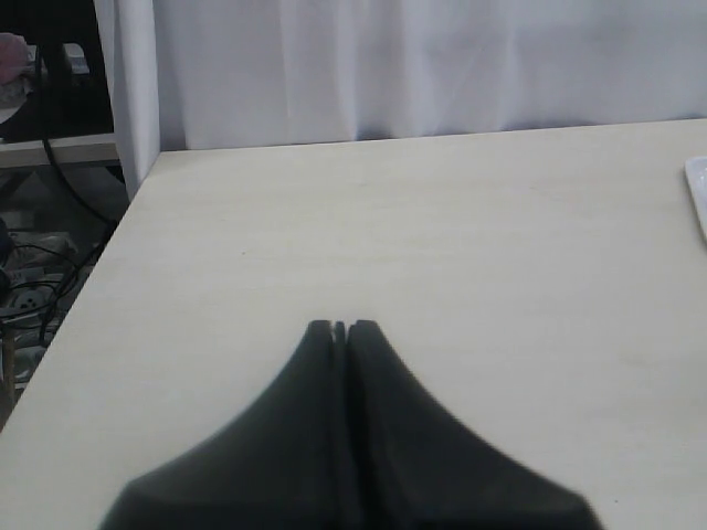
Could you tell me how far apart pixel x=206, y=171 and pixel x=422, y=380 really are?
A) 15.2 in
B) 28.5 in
A)
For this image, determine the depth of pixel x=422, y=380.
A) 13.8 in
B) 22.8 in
A)
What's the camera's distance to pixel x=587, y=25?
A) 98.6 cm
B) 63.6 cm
B)
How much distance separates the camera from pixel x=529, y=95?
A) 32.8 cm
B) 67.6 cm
B)
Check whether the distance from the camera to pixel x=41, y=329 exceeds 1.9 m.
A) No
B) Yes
A)
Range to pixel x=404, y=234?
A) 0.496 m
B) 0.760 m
A)
